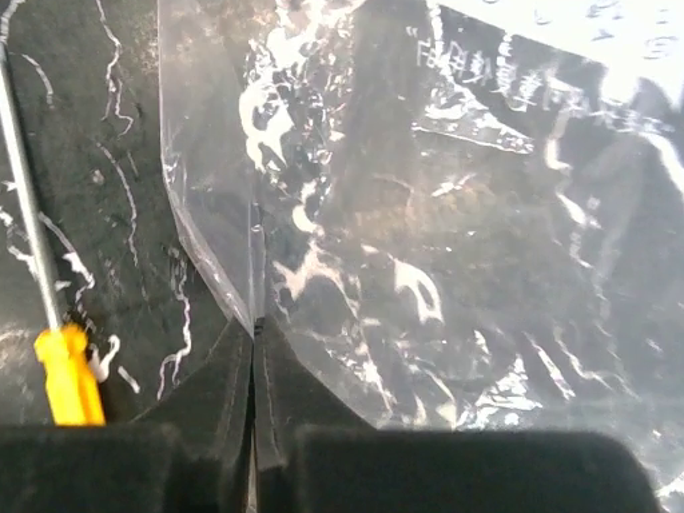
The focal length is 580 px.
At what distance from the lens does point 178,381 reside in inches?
7.95

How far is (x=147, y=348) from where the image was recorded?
0.648 feet

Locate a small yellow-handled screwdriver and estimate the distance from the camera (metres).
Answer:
(67,374), 0.184 metres

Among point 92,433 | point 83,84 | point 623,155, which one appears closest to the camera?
point 92,433

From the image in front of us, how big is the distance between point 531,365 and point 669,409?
5.4 centimetres

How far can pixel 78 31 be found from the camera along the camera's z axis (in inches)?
6.45

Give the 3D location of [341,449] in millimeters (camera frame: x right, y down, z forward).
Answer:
(0, 11, 34)

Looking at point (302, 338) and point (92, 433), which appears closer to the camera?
point (92, 433)

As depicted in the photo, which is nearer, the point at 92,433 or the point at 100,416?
the point at 92,433

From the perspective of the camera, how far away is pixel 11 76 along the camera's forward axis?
16.6cm

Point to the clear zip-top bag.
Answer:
(494,222)

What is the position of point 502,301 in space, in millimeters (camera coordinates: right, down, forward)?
(53, 15, 204)

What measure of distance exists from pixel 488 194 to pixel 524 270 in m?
0.029

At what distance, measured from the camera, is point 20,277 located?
0.185 m

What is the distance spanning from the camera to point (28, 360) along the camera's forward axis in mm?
195

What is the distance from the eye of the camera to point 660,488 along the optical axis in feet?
0.762

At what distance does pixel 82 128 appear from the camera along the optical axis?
0.173 m

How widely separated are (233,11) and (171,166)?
0.050 m

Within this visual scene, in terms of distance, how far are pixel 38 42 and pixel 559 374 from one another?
0.204 metres
